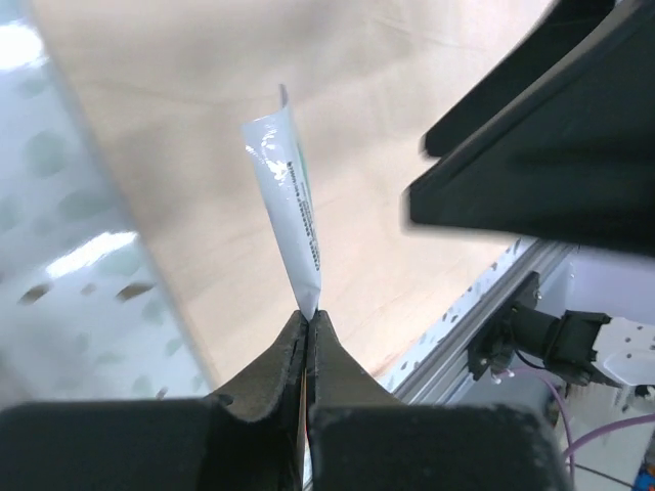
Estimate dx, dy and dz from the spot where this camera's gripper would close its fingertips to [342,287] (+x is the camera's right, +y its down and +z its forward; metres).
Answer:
(0.015, 0.007, 0.168)

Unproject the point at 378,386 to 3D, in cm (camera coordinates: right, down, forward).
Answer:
(0.9, 2.8, 8.0)

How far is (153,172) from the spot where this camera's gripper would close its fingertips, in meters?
0.113

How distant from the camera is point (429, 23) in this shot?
1.015 ft

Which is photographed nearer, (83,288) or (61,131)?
(61,131)

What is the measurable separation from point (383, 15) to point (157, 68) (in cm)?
16.7

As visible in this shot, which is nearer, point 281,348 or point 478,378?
point 281,348

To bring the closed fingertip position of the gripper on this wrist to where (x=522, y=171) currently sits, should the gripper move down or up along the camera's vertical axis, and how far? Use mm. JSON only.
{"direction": "up", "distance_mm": 46}

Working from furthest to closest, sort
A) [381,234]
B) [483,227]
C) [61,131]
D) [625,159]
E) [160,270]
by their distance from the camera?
[381,234], [160,270], [61,131], [483,227], [625,159]

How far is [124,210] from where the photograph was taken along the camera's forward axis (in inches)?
7.66

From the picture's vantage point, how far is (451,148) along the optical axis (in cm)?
20.0

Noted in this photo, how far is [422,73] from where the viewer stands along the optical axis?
318 millimetres

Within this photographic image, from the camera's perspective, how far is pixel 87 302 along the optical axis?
194 millimetres

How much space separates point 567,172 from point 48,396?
0.238m

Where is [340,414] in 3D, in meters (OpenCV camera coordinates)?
(0.001, 0.014, 0.033)

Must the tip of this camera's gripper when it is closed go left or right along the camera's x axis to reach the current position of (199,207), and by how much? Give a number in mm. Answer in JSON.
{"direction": "left", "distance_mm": 66}

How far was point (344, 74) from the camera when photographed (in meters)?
0.264

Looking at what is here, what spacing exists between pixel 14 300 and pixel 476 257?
1.390 ft

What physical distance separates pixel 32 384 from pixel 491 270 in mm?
485

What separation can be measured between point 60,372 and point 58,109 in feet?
0.405

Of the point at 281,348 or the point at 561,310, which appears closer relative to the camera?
the point at 281,348

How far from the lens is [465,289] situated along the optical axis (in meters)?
0.464

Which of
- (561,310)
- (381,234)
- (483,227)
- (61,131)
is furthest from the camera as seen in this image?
(561,310)

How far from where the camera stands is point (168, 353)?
0.230m

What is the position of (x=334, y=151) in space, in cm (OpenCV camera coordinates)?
(0.0, -6.7, 27.5)

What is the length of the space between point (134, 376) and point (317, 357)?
0.557ft

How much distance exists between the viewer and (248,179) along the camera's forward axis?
23.4 centimetres
